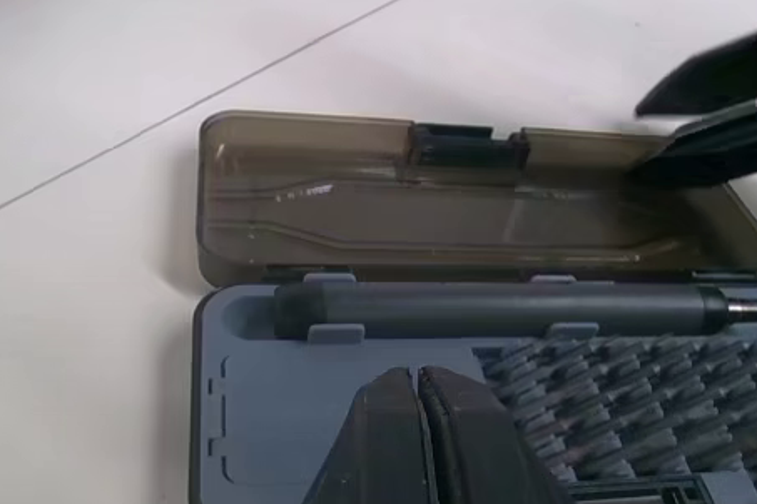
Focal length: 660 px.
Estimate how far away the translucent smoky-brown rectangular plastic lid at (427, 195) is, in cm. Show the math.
Physical size ≈ 20.3 cm
Edge pixels: (199, 198), (734, 193)
Apparent size = √((734 − 199)² + (198 − 193)²) = 535 px
Depth = focal length × physical size ÷ apparent size = 660 × 20.3 ÷ 535 = 25.0 cm
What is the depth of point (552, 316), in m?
0.189
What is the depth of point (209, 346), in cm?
17.6
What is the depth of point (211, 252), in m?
0.201
